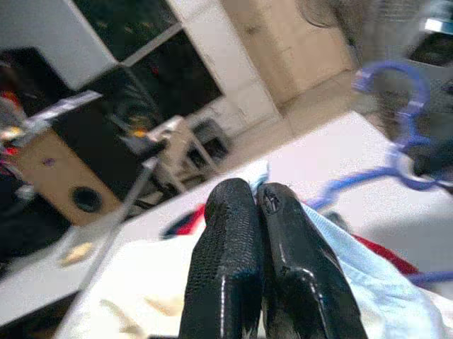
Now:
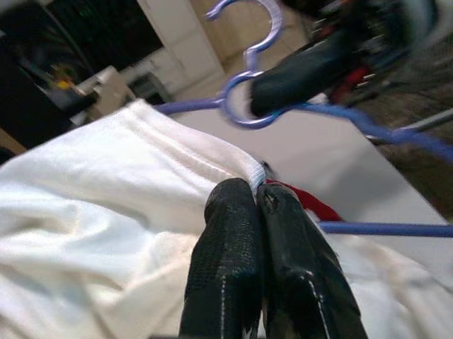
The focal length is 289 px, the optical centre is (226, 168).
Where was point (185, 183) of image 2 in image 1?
hidden
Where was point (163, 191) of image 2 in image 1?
hidden
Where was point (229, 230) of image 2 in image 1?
on the gripper
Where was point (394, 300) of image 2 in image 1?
out of view
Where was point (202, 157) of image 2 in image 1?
hidden
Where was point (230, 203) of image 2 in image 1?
on the gripper
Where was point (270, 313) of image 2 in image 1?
on the gripper
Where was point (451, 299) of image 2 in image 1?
out of view
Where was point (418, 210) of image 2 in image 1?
out of view
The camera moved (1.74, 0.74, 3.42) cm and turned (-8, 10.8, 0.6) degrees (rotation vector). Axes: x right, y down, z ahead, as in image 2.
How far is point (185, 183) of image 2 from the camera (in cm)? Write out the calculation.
Match in image 1: hidden, so can't triangulate
Depth ~ 11.0 cm
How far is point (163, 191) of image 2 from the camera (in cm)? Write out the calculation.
Match in image 1: hidden, so can't triangulate
Depth ~ 11.2 cm
